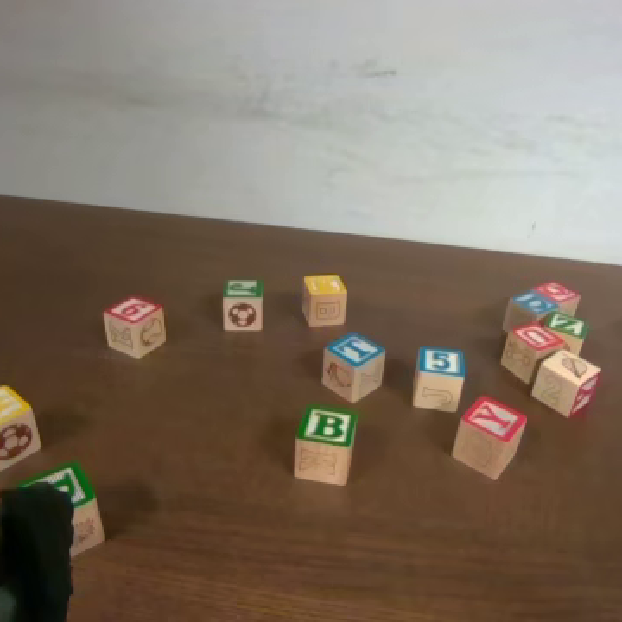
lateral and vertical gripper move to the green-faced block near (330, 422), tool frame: Left 9 millimeters / down 125 millimeters.
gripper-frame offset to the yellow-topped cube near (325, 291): Left 18 millimeters / down 111 millimeters / forward 340 millimeters.
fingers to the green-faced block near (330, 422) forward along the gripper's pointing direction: 188 millimeters.
